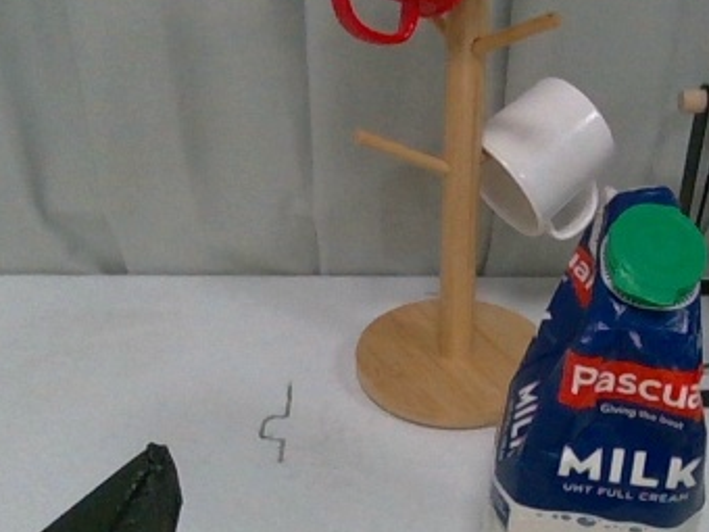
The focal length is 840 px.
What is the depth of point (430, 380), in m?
0.506
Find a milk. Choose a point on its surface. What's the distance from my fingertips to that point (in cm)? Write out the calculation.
Where the fingertips would meet: at (500, 458), depth ≈ 10.2 cm
Milk: at (599, 491), depth ≈ 27.2 cm
Forward = object depth - fingertip depth = 27.2 - 10.2 = 17.0 cm
Right of the fingertips ≈ 4.7 cm
Down from the fingertips ≈ 4.7 cm
Straight-line distance = sqrt(forward^2 + right^2 + down^2) = sqrt(17.0^2 + 4.7^2 + 4.7^2) = 18.3 cm
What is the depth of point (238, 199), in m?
0.577
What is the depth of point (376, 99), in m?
0.526
